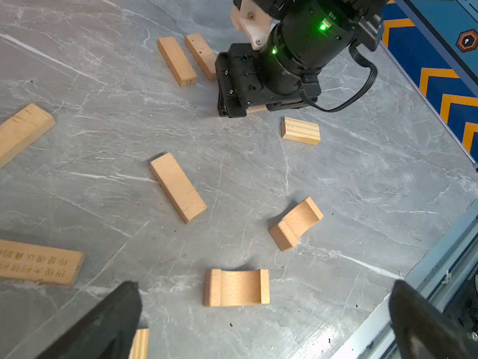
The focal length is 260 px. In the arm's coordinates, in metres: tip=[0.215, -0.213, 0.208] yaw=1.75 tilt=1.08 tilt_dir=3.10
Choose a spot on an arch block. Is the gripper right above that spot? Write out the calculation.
Arch block: at (237, 287)
Spot straight below the gripper: (185, 315)
Error right in the picture ≈ 0.047 m
Error up in the picture ≈ 0.022 m
Picture right, in the arm's axes = (cos(yaw), sin(yaw)) = (cos(1.75), sin(1.75)) = (-0.178, 0.984)
Picture up, in the arm's axes = (-sin(yaw), cos(yaw)) = (-0.984, -0.178)
Move = error right · picture right + error up · picture up = 0.047 · (-0.178, 0.984) + 0.022 · (-0.984, -0.178) = (-0.030, 0.042) m
New position = tip + move = (0.215, -0.213) + (-0.030, 0.042) = (0.185, -0.171) m
Distance to move = √((-0.030)² + 0.042²) = 0.052 m
Lined up (within 0.02 m)? 0.052 ≥ 0.02, so no
